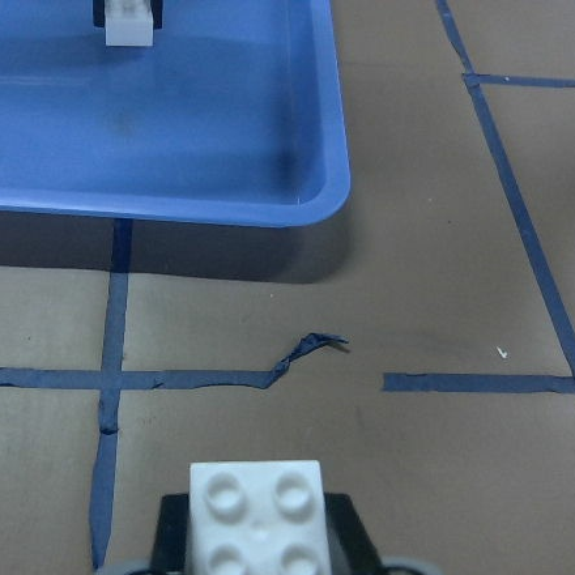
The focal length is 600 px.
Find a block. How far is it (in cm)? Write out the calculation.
Position in the image: (258, 519)
Endpoints: (189, 535), (326, 532)
Apparent span = sqrt((326 - 189)^2 + (535 - 532)^2) = 137 px
True span: about 3.1 cm
Distance from the camera = focal length * true span / apparent span = 600 * 3.1 / 137 = 13.6 cm
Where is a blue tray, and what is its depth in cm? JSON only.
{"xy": [212, 124], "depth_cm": 39.7}
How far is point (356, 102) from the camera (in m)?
0.420
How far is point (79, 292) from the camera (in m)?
0.321
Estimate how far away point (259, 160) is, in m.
0.381
